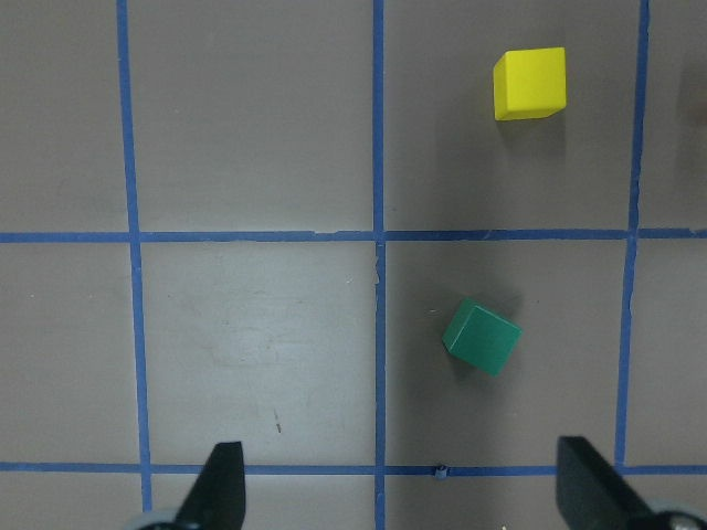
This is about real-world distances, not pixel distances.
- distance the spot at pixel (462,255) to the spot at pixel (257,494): 13 inches
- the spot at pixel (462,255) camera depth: 19 inches
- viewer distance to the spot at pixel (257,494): 21 inches
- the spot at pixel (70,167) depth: 19 inches
